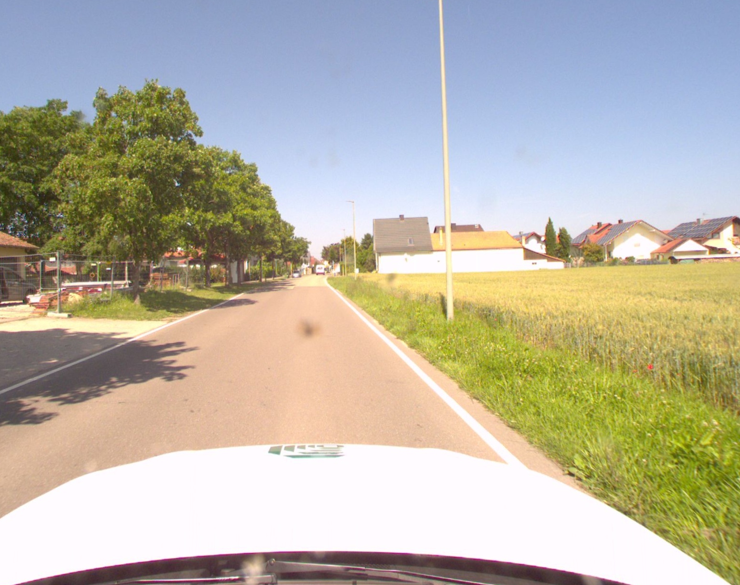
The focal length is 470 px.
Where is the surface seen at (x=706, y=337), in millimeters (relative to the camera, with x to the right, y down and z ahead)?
(3760, 486, 6007)

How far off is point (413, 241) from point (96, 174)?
68000 millimetres

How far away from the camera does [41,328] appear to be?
10.9 m

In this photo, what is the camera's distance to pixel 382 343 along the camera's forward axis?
9.36 metres

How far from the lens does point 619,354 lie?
712 cm

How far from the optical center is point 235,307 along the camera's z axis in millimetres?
19129

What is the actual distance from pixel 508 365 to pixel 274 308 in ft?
42.2

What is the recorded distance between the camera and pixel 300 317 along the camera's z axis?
47.0 ft

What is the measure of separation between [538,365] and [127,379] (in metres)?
5.61

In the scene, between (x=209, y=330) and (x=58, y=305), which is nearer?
(x=209, y=330)

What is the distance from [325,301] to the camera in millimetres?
21140

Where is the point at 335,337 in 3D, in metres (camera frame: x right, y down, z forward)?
(-0.84, 0.96, 10.31)

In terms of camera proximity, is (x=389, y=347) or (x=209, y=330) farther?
(x=209, y=330)

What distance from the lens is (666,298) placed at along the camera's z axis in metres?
14.0

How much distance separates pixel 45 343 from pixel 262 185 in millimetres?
36445

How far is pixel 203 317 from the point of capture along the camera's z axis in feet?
49.4

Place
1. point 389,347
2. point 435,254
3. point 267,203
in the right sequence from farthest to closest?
point 435,254, point 267,203, point 389,347

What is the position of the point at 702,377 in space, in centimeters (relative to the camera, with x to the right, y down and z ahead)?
(356, 89, 578)

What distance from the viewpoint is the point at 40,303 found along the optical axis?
18018mm

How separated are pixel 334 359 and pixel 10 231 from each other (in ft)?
126

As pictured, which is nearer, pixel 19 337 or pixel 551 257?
pixel 19 337

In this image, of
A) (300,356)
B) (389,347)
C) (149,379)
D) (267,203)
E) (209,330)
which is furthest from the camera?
(267,203)

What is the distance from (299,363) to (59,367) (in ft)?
13.0
